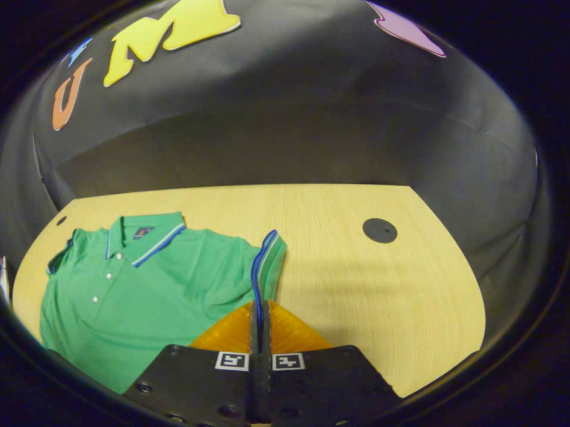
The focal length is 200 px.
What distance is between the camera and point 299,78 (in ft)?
0.653

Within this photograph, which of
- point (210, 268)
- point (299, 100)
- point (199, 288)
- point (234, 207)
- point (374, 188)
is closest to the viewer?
point (199, 288)

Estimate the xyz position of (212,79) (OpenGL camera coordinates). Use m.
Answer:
(-0.096, 0.226, -0.195)

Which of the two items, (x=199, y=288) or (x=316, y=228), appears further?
(x=316, y=228)

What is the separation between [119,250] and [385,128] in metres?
0.474

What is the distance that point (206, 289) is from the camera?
0.570 feet

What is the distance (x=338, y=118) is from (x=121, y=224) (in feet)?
1.393

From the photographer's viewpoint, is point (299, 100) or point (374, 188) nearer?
point (299, 100)

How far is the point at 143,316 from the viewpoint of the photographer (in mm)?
128

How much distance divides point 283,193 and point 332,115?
0.546 ft

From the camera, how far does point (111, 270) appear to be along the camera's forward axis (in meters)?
0.172

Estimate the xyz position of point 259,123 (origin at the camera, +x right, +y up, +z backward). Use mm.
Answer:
(-35, 156, -258)

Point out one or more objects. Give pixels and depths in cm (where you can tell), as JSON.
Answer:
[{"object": "green shirt", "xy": [143, 290], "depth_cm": 15.8}, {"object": "wooden table", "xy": [357, 279], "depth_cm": 17.1}, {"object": "sleeve", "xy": [265, 261]}]

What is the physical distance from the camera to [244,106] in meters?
0.234

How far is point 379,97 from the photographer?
20.7 centimetres

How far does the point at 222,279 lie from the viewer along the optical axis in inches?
7.21

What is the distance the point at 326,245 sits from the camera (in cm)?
21.3

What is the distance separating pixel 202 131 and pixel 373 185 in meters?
0.322
